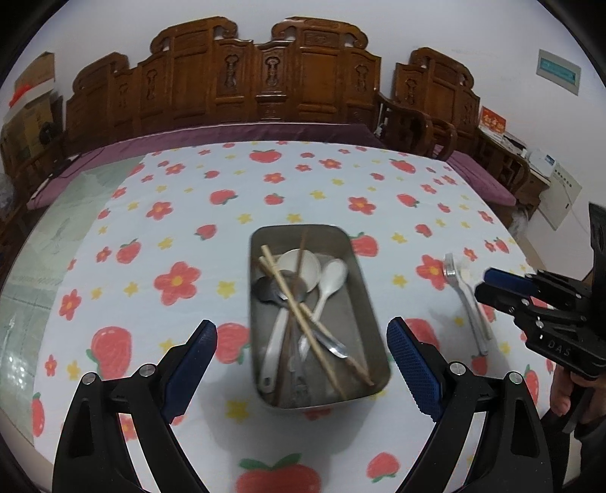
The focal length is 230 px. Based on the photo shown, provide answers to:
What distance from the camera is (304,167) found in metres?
0.509

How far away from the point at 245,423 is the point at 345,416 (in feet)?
0.330

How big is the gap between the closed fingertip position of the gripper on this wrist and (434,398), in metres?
0.085

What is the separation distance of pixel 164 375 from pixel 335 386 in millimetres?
190

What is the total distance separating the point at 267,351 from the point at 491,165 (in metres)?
1.647

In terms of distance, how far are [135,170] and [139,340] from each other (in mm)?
506

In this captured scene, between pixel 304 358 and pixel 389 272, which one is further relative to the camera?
pixel 389 272

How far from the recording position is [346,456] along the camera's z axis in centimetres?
16.5

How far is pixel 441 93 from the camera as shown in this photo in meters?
0.999

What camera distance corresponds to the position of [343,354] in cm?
23.0

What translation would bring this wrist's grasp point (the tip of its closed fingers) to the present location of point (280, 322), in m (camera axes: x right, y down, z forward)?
(-0.023, 0.032, 0.106)

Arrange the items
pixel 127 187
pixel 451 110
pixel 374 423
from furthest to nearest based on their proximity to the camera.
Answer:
pixel 451 110 > pixel 127 187 > pixel 374 423

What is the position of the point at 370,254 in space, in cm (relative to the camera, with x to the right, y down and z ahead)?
(10.4, -0.5, 34.5)

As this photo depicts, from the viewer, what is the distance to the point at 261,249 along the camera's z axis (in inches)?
11.35

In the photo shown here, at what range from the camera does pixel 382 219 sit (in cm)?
40.7

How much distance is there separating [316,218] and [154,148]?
95.3 centimetres

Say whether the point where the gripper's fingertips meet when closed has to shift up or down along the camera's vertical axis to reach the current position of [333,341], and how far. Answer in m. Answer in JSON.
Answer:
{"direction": "down", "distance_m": 0.054}

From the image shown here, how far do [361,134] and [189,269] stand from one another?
3.497ft

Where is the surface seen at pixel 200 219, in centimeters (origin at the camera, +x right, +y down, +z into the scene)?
(-17.4, -6.6, 36.7)

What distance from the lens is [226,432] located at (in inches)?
6.81

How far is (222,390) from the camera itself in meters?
0.202

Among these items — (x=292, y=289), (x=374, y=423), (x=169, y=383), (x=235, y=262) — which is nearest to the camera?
(x=169, y=383)

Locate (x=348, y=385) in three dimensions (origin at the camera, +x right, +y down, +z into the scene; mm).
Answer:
(48, 135, 218)

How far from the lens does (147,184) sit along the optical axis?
1.429ft

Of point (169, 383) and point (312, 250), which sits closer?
point (169, 383)

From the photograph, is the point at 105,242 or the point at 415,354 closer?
the point at 415,354

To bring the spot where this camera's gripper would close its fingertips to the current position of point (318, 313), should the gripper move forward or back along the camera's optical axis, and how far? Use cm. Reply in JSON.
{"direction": "forward", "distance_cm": 12.2}
